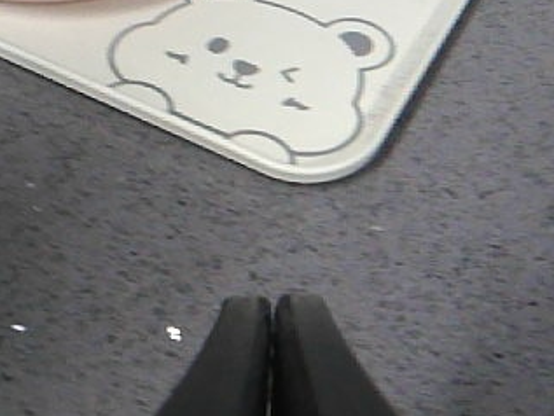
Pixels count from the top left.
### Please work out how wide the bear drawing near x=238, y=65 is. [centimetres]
Best guess: 10.3cm.

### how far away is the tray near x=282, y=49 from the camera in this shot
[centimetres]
The tray near x=282, y=49 sits about 39.0cm away.

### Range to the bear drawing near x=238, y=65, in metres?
0.380m or so.

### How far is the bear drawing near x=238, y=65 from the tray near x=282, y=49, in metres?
My estimate is 0.023m.

